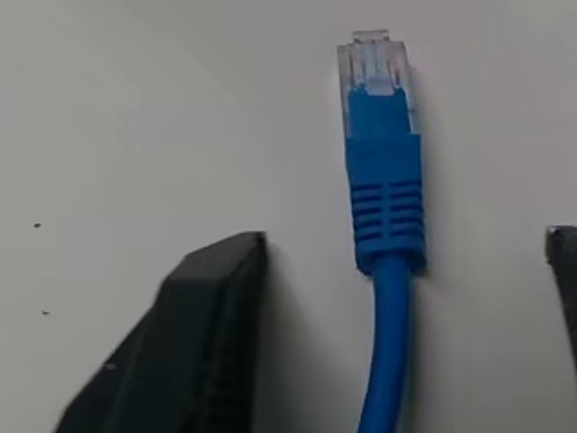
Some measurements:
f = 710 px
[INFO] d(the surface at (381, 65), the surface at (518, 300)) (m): 0.04
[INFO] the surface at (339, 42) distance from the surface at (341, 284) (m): 0.05
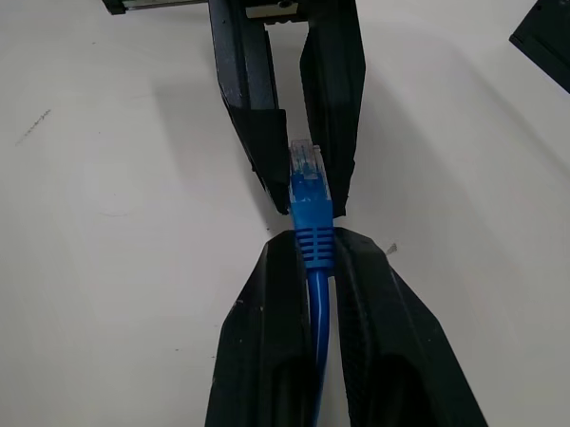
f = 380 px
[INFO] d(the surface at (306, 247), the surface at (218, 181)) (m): 0.07
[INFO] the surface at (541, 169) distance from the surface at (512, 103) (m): 0.04
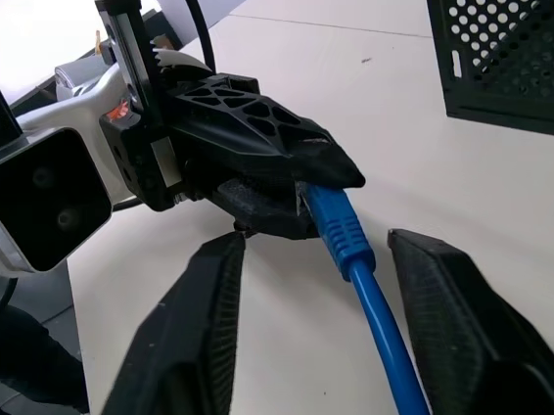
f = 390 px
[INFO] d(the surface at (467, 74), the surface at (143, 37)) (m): 0.19
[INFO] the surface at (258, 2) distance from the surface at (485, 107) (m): 0.49
